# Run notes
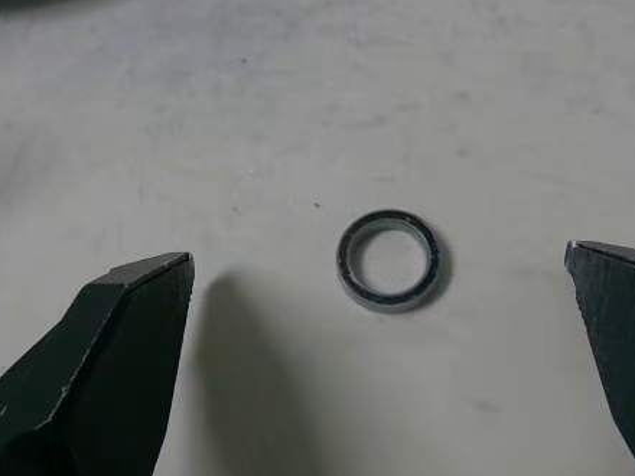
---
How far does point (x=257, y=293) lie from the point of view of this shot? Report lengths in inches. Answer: 4.3 inches
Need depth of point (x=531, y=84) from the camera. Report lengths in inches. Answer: 4.8 inches
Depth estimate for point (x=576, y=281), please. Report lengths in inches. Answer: 4.0 inches
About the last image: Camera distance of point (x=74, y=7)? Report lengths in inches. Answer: 5.7 inches
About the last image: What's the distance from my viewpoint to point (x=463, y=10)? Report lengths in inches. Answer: 5.2 inches
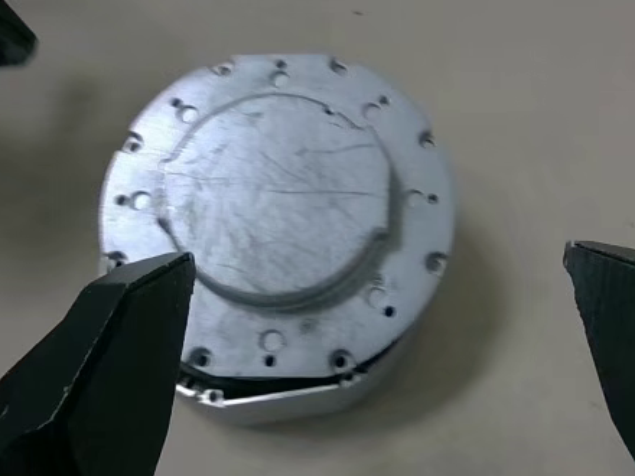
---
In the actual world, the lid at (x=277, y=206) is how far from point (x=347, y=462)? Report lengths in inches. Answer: 2.9 inches
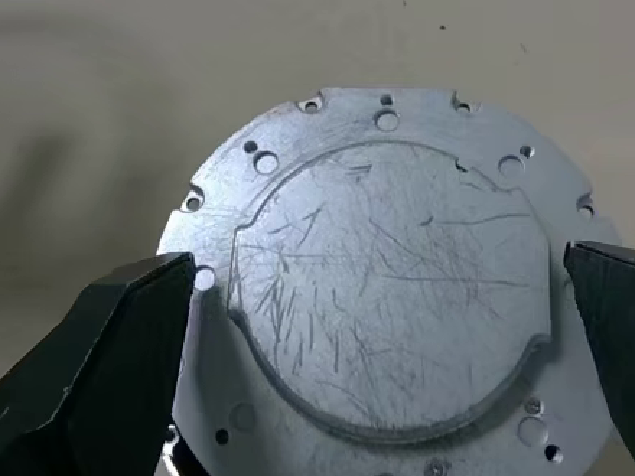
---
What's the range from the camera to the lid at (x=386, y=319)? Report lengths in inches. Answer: 3.7 inches
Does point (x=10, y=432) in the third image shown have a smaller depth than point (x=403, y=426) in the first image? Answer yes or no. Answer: yes
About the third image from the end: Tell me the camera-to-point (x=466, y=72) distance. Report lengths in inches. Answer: 5.0 inches
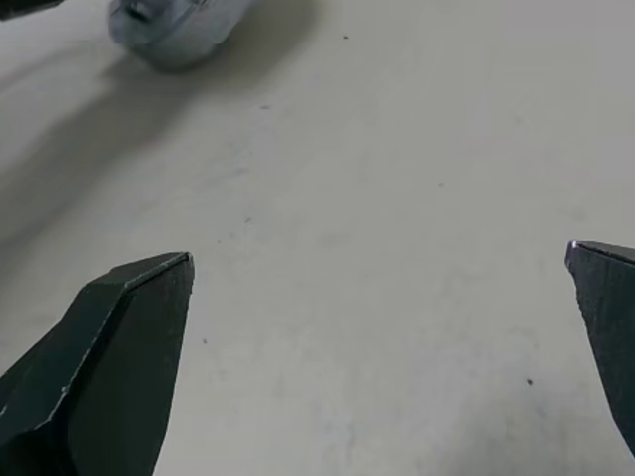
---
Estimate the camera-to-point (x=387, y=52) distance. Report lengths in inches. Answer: 9.5 inches
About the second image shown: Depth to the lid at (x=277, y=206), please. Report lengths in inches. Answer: 5.4 inches
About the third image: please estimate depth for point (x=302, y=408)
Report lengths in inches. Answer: 3.6 inches
